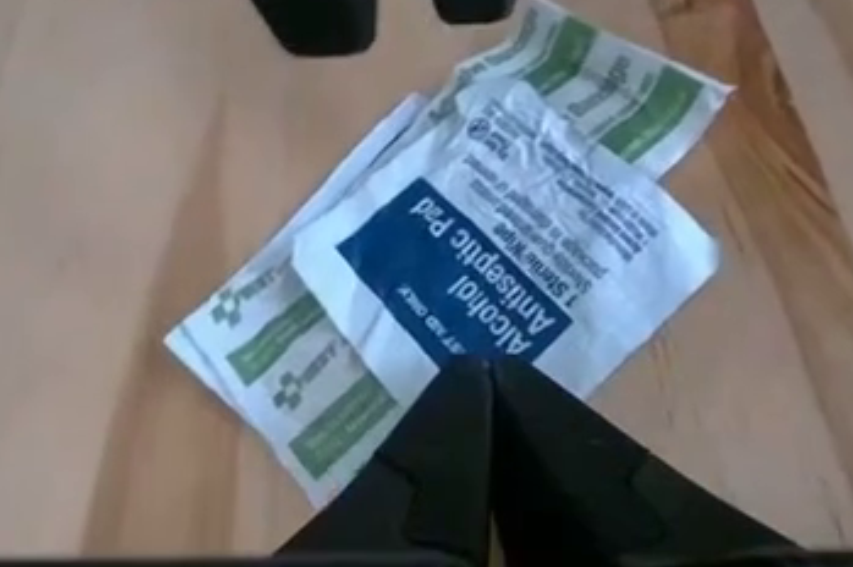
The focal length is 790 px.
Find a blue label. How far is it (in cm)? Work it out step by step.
Location: (441, 274)
Edge pixels: (408, 331), (495, 245)
Span in the image = sqrt((495 - 408)^2 + (331 - 245)^2) = 122 px
Real span: about 1.7 cm
Depth = focal length * real span / span in the image = 790 * 1.7 / 122 = 11.0 cm
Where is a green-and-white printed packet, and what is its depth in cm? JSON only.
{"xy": [255, 343], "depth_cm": 11.9}
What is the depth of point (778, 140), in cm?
11.0
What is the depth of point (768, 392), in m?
0.09
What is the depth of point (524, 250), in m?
0.11
